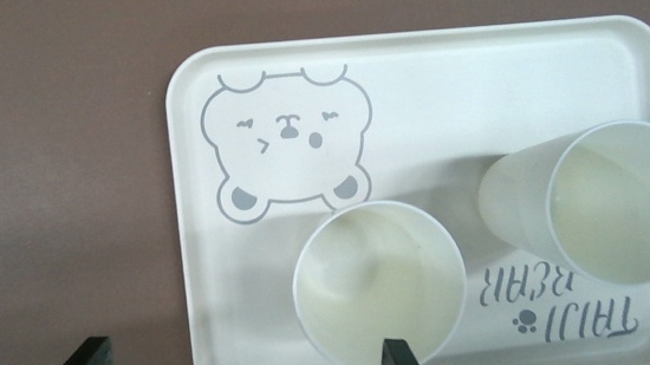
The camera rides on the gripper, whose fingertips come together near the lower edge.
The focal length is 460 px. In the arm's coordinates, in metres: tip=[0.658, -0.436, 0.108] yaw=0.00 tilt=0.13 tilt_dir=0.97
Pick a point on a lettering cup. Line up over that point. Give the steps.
Lettering cup: at (584, 197)
Where the gripper would land: (245, 297)
Offset right in the image ≈ 0.203 m
Offset up in the image ≈ 0.057 m
Image right, in the arm's axes = (cos(yaw), sin(yaw)) = (cos(0.00), sin(0.00)) = (1.000, 0.000)
Image up, in the arm's axes = (-sin(yaw), cos(yaw)) = (0.000, 1.000)
Move = offset right · image right + offset up · image up = 0.203 · (1.000, 0.000) + 0.057 · (0.000, 1.000) = (0.203, 0.057) m
New position = tip + move = (0.658, -0.436) + (0.203, 0.057) = (0.861, -0.379) m
Length of the move = √(0.203² + 0.057²) = 0.211 m
Lined up to begin with (within 0.02 m)? 0.211 ≥ 0.02, so no
